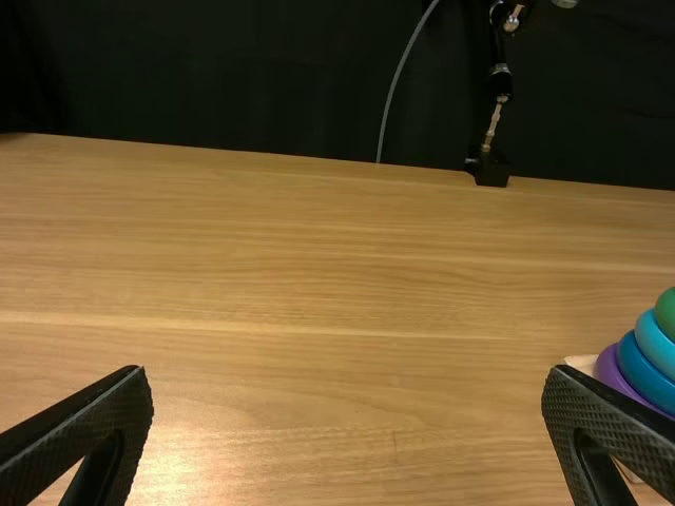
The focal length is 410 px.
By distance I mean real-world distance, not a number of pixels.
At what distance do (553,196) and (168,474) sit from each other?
57.9 cm

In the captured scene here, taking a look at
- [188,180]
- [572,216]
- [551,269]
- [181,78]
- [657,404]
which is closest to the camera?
[657,404]

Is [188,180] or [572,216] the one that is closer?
[188,180]

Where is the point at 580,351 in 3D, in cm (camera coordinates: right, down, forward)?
(19.2, 8.1, 32.9)

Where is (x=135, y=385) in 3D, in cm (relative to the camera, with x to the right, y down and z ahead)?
(-3.8, 2.5, 7.6)

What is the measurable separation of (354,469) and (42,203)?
408mm

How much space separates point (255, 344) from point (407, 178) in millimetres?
365

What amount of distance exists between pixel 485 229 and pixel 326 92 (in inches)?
12.68

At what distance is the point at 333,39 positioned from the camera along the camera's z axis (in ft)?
1.935

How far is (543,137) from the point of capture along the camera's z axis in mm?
686

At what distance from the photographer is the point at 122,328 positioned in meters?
0.296

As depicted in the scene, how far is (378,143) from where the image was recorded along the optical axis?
2.205ft

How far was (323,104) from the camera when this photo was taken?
25.04 inches

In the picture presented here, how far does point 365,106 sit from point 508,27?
0.757 ft

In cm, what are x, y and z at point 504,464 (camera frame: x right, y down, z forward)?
(9.6, 12.6, 24.1)

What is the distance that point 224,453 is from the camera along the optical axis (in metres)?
0.228

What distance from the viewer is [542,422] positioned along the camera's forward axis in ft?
0.882

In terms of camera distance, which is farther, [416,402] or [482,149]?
[482,149]

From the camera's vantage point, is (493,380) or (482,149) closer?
(493,380)

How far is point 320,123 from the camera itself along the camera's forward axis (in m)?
0.650

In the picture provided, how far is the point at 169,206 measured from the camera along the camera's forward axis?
447mm

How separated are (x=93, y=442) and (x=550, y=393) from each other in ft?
0.265

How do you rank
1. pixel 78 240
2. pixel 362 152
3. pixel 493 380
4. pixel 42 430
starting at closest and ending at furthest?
pixel 42 430
pixel 493 380
pixel 78 240
pixel 362 152
